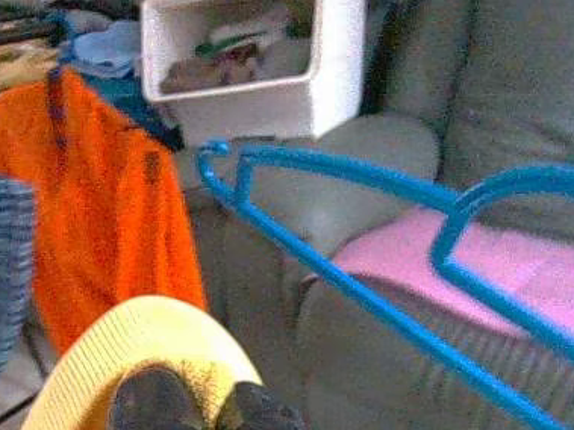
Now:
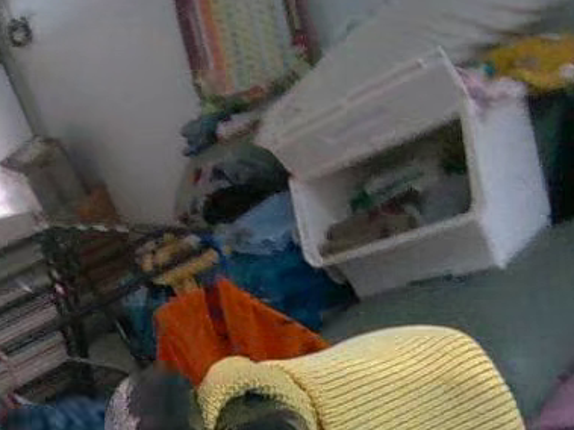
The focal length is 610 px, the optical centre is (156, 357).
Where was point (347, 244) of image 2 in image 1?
[187, 84]
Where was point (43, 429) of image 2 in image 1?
out of view
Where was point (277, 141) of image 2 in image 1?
out of view
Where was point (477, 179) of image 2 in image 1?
[319, 43]
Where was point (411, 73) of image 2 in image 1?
out of view
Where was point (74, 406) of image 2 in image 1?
out of view
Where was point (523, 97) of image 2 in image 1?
out of view
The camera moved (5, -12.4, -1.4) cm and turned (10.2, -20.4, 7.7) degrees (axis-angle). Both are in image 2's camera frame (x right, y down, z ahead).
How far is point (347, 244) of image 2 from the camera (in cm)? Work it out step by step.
In image 1: (187, 84)
Lens distortion: small
Without the rotation = (187, 84) rotated by (-10.2, 20.4, -7.7) degrees = (377, 175)
Disparity in y = 175 − 244 = -69 px
Pixels from centre = 175 − 357 = -182 px
Depth = (focal length × move down − pixels from centre × move ahead) ÷ disparity = (610 × (-12.4) − (-182) × (-1.4)) ÷ (-69) = (-7564 − 254.8) ÷ (-69) = -7818.8 ÷ (-69) = 113.3 cm
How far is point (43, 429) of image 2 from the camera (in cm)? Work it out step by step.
In image 1: out of view, so can't triangulate
Depth by eye ≈ 73.3 cm
